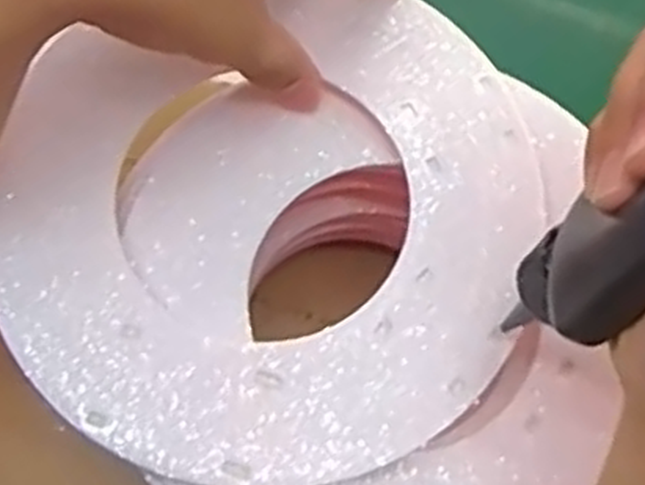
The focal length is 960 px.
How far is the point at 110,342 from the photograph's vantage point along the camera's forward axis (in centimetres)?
31.3

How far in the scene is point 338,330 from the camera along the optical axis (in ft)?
1.05

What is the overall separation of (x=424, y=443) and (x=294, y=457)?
0.140 ft

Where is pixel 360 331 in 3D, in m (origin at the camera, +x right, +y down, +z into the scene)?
(0.013, 0.030, 0.322)

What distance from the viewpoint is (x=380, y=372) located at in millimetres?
319

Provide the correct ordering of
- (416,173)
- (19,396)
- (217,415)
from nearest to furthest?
(217,415), (416,173), (19,396)

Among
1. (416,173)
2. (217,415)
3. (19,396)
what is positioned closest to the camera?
(217,415)

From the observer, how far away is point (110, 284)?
319mm

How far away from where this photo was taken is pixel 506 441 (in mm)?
320

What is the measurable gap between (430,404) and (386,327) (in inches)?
1.14

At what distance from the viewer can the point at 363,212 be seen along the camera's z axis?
345mm

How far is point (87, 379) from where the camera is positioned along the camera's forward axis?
309 millimetres

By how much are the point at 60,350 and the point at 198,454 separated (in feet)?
0.18

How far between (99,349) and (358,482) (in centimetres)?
9.5

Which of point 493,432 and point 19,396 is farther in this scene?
point 19,396

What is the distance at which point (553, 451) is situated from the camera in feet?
1.07

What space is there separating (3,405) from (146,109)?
0.16 meters

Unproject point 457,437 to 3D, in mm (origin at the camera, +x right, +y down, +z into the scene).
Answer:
(44, 64, 316)

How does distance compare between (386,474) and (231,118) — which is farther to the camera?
(231,118)

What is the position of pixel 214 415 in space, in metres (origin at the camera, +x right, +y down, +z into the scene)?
(-0.035, 0.056, 0.309)

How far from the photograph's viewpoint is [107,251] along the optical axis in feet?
1.06

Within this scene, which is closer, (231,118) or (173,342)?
(173,342)

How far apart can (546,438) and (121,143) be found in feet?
0.59
